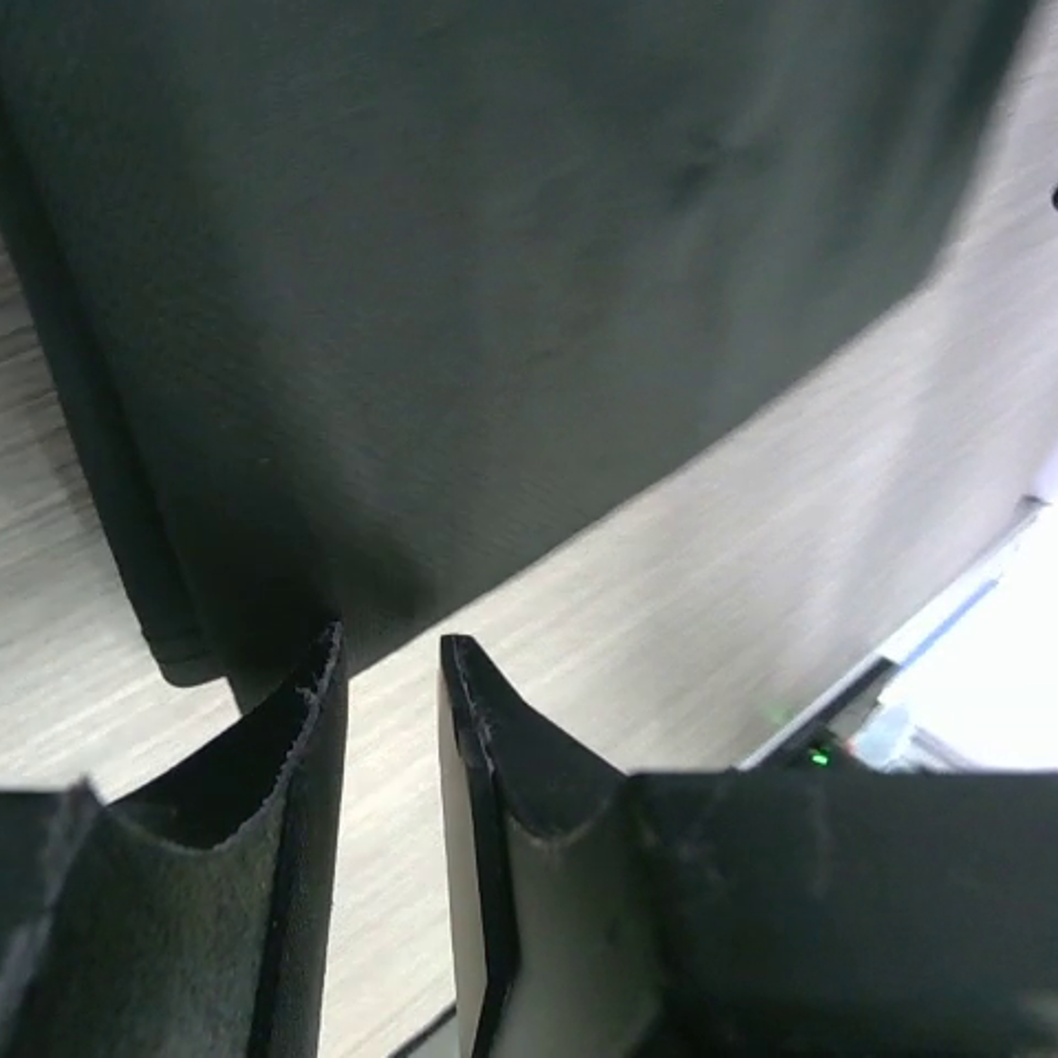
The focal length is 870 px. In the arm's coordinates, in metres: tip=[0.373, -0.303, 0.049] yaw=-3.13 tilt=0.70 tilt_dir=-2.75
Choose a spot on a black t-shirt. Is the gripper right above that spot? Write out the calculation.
Black t-shirt: pixel (481, 287)
Spot straight below the gripper: (326, 576)
Gap right in the picture ~ 0.039 m
Gap up in the picture ~ 0.046 m
Picture right, in the arm's axes = (cos(yaw), sin(yaw)) = (cos(-3.13), sin(-3.13)) = (-1.000, -0.012)
Picture up, in the arm's axes = (-sin(yaw), cos(yaw)) = (0.012, -1.000)
Move = gap right * picture right + gap up * picture up = 0.039 * (-1.000, -0.012) + 0.046 * (0.012, -1.000) = (-0.038, -0.046) m
Target = tip + move = (0.373, -0.303) + (-0.038, -0.046) = (0.335, -0.349) m
Length of the move = sqrt((-0.038)**2 + (-0.046)**2) = 0.060 m
Lined up (within 0.02 m)? 0.060 >= 0.02, so no
